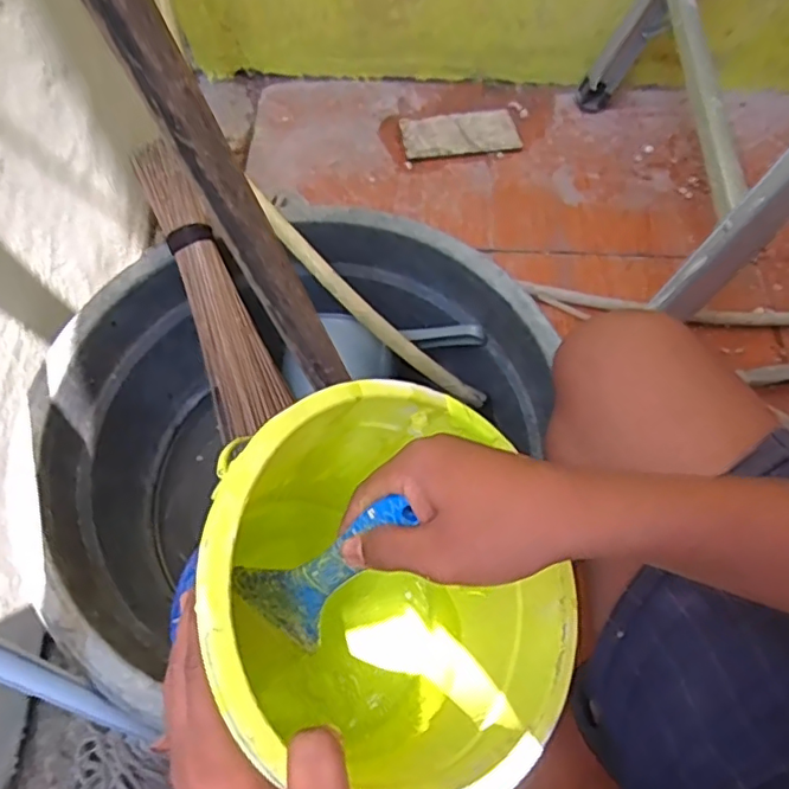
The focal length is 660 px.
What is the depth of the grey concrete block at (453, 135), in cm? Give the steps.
Endpoints: (401, 140), (516, 129)
Real span ≈ 19.7 cm
Span in pixels = √((516 − 401)² + (140 − 129)²) = 116 px
Depth = focal length × real span / span in pixels = 660 × 19.7 / 116 = 112.1 cm
